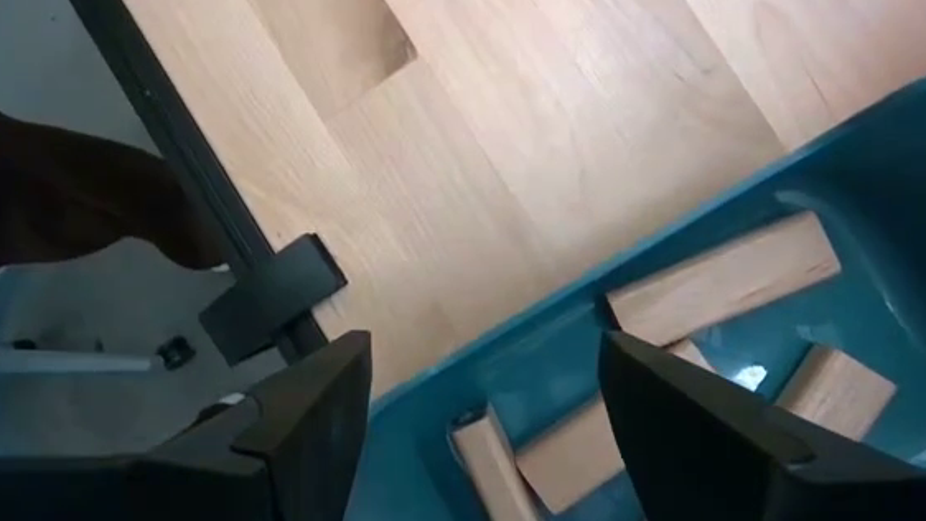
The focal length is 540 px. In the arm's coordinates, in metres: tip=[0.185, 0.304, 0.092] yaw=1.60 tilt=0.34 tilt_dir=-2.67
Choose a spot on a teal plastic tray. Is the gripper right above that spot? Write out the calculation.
Teal plastic tray: pixel (874, 177)
Going straight down, the gripper lands at: (505, 293)
Error right in the picture ~ 0.117 m
Error up in the picture ~ 0.043 m
Picture right, in the arm's axes = (cos(yaw), sin(yaw)) = (cos(1.60), sin(1.60)) = (-0.029, 1.000)
Picture up, in the arm's axes = (-sin(yaw), cos(yaw)) = (-1.000, -0.029)
Move = error right * picture right + error up * picture up = 0.117 * (-0.029, 1.000) + 0.043 * (-1.000, -0.029) = (-0.046, 0.116) m
Target = tip + move = (0.185, 0.304) + (-0.046, 0.116) = (0.139, 0.420) m
Length of the move = sqrt((-0.046)**2 + 0.116**2) = 0.125 m
Lined up (within 0.02 m)? 0.125 >= 0.02, so no
